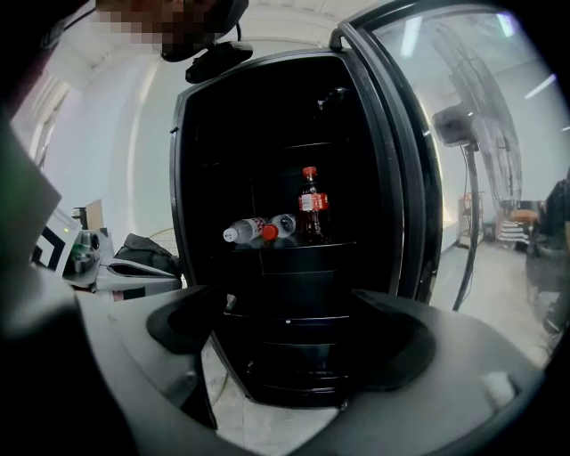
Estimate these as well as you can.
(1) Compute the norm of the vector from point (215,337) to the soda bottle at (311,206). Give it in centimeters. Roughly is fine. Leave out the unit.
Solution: 40
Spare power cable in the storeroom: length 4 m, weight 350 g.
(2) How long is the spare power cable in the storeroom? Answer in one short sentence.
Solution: The spare power cable is 4 m long.
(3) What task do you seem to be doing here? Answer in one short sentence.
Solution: I seem to be handling drink bottles at a fridge, either putting them in or taking them out.
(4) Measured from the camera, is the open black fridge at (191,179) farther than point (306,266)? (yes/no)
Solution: no
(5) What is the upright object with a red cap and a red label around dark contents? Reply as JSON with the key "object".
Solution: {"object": "soda bottle"}
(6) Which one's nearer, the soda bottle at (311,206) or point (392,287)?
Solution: point (392,287)
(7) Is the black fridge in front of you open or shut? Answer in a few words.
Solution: It is open.
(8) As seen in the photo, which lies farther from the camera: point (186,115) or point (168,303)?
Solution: point (186,115)
